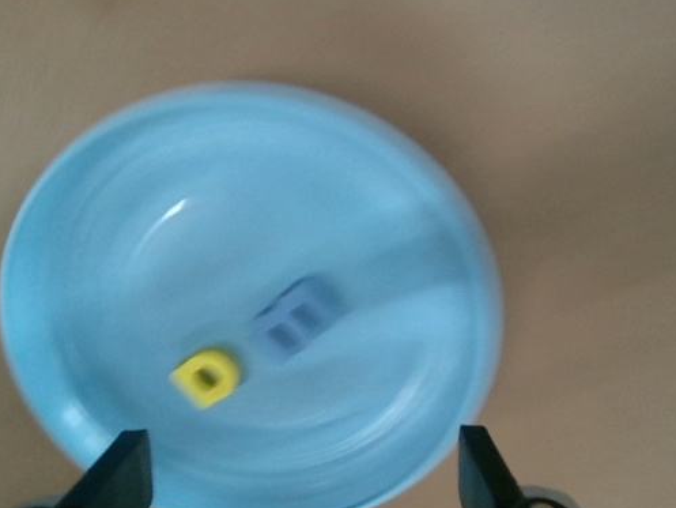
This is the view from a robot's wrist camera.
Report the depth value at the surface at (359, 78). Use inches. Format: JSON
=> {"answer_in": 7.9}
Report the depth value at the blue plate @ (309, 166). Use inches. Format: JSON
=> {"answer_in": 8.1}
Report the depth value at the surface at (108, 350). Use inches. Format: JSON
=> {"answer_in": 9.2}
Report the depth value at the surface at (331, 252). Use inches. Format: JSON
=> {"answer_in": 8.7}
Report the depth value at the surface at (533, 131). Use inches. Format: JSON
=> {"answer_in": 8.2}
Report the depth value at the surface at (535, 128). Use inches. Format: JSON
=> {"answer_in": 8.2}
